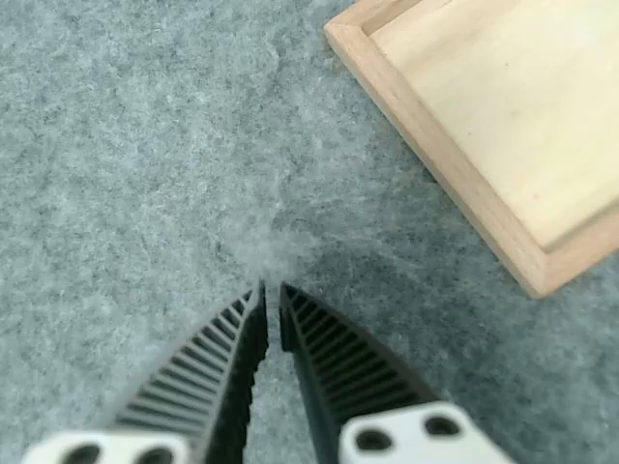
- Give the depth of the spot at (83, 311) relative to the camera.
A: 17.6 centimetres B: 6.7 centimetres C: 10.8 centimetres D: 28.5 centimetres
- A
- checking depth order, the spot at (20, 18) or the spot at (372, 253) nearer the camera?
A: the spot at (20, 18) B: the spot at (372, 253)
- B
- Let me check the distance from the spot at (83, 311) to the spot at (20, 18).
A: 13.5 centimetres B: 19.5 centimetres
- A
